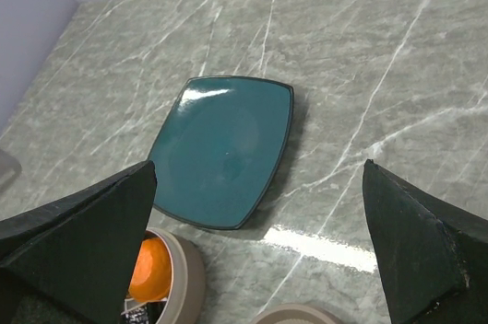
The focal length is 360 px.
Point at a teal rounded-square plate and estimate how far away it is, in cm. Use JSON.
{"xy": [219, 147], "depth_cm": 43.2}
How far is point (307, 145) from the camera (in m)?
0.39
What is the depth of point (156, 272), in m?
0.34
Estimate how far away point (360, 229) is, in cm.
32.9
